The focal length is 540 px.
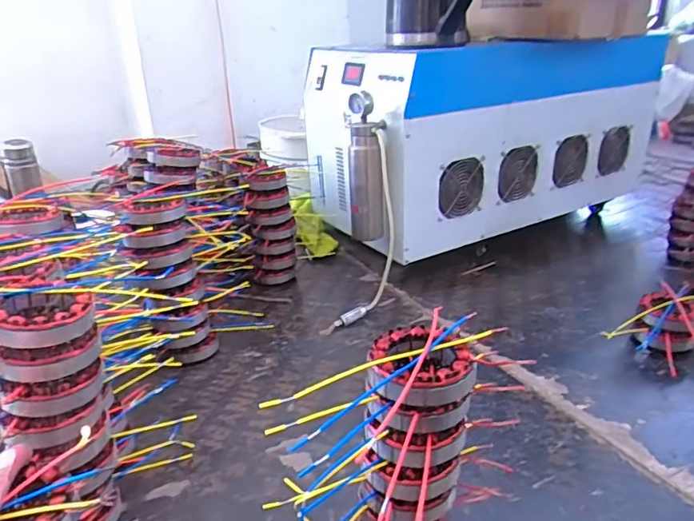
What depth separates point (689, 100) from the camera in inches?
87.98

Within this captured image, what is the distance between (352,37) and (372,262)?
36.53 inches

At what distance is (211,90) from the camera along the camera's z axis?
1461 millimetres

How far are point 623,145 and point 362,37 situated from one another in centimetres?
83.6

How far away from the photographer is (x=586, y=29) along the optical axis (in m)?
0.98

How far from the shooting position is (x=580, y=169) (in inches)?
47.04

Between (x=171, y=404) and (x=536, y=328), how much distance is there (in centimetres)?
56.5

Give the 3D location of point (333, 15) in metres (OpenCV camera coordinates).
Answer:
(-0.043, -0.757, 1.656)

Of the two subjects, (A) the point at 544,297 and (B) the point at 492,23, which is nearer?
(A) the point at 544,297

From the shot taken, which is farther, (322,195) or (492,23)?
(322,195)

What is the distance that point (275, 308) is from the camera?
96.1cm

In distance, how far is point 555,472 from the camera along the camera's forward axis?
0.60 meters

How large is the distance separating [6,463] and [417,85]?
133.0cm

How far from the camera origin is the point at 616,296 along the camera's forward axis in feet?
3.29

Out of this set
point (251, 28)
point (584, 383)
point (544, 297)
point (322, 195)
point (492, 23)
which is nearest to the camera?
point (584, 383)

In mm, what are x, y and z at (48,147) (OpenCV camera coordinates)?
(-1003, -380, 1801)

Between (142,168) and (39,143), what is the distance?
1.12 meters

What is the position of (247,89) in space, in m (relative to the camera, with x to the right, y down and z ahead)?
(-0.318, -0.549, 1.715)

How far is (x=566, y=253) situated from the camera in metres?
1.16

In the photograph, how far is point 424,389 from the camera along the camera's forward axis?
40.6cm

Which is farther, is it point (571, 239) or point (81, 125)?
point (81, 125)

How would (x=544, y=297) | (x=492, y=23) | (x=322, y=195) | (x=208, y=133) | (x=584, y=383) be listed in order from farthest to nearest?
(x=208, y=133), (x=322, y=195), (x=492, y=23), (x=544, y=297), (x=584, y=383)

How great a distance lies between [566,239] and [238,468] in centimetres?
87.9
